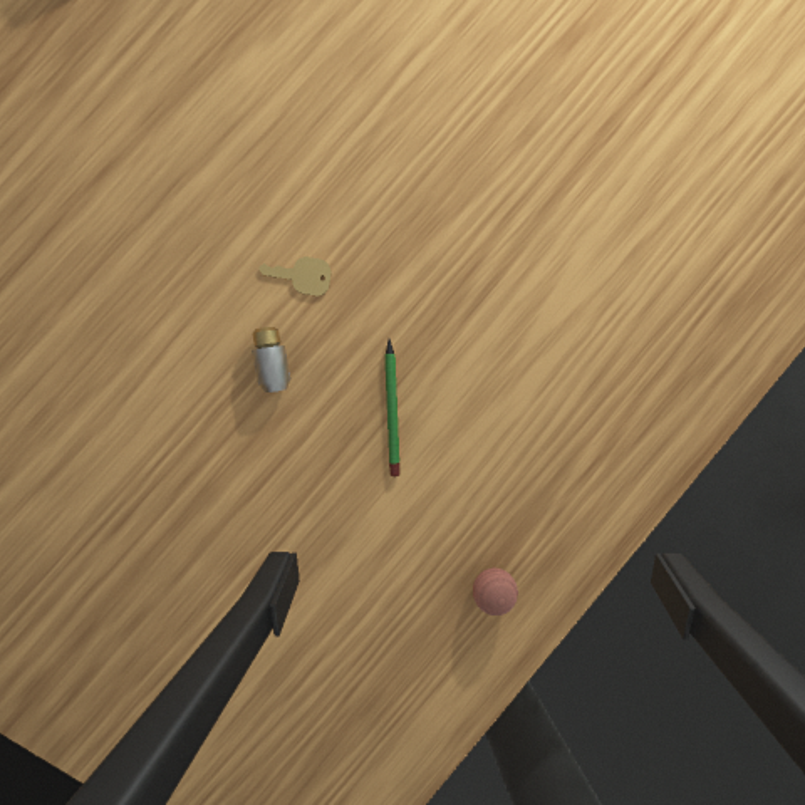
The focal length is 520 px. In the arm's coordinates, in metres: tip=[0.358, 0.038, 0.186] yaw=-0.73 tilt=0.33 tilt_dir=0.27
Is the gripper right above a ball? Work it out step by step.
Ball: at (495, 591)
Spot straight below the gripper: (386, 431)
Gap right in the picture ≈ 0.077 m
Gap up in the picture ≈ -0.116 m
Picture right, in the arm's axes = (cos(yaw), sin(yaw)) = (cos(-0.73), sin(-0.73)) = (0.745, -0.667)
Picture up, in the arm's axes = (-sin(yaw), cos(yaw)) = (0.667, 0.745)
Move = gap right · picture right + gap up · picture up = 0.077 · (0.745, -0.667) + (-0.116) · (0.667, 0.745) = (-0.020, -0.138) m
Target = tip + move = (0.358, 0.038) + (-0.020, -0.138) = (0.338, -0.100) m
Length of the move = √((-0.020)² + (-0.138)²) = 0.139 m
Lined up (within 0.02 m)? 0.139 ≥ 0.02, so no
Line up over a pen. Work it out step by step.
Pen: at (391, 410)
Spot straight below the gripper: (386, 431)
Gap right in the picture ≈ 0.003 m
Gap up in the picture ≈ 0.018 m
Picture right, in the arm's axes = (cos(yaw), sin(yaw)) = (cos(-0.73), sin(-0.73)) = (0.745, -0.667)
Picture up, in the arm's axes = (-sin(yaw), cos(yaw)) = (0.667, 0.745)
Move = gap right · picture right + gap up · picture up = 0.003 · (0.745, -0.667) + 0.018 · (0.667, 0.745) = (0.014, 0.011) m
Target = tip + move = (0.358, 0.038) + (0.014, 0.011) = (0.372, 0.049) m
Length of the move = √(0.014² + 0.011²) = 0.018 m
Lined up to begin with (within 0.02 m)? 0.018 < 0.02, so yes
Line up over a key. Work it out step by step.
Key: at (304, 275)
Spot straight below the gripper: (386, 431)
Gap right in the picture ≈ -0.058 m
Gap up in the picture ≈ 0.114 m
Picture right, in the arm's axes = (cos(yaw), sin(yaw)) = (cos(-0.73), sin(-0.73)) = (0.745, -0.667)
Picture up, in the arm's axes = (-sin(yaw), cos(yaw)) = (0.667, 0.745)
Move = gap right · picture right + gap up · picture up = -0.058 · (0.745, -0.667) + 0.114 · (0.667, 0.745) = (0.033, 0.124) m
Target = tip + move = (0.358, 0.038) + (0.033, 0.124) = (0.391, 0.162) m
Length of the move = √(0.033² + 0.124²) = 0.128 m
Lined up to begin with (within 0.02 m)? 0.128 ≥ 0.02, so no
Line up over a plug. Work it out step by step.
Plug: at (270, 359)
Spot straight below the gripper: (386, 431)
Gap right in the picture ≈ -0.081 m
Gap up in the picture ≈ 0.055 m
Picture right, in the arm's axes = (cos(yaw), sin(yaw)) = (cos(-0.73), sin(-0.73)) = (0.745, -0.667)
Picture up, in the arm's axes = (-sin(yaw), cos(yaw)) = (0.667, 0.745)
Move = gap right · picture right + gap up · picture up = -0.081 · (0.745, -0.667) + 0.055 · (0.667, 0.745) = (-0.024, 0.095) m
Target = tip + move = (0.358, 0.038) + (-0.024, 0.095) = (0.334, 0.133) m
Length of the move = √((-0.024)² + 0.095²) = 0.098 m
Lined up to begin with (within 0.02 m)? 0.098 ≥ 0.02, so no
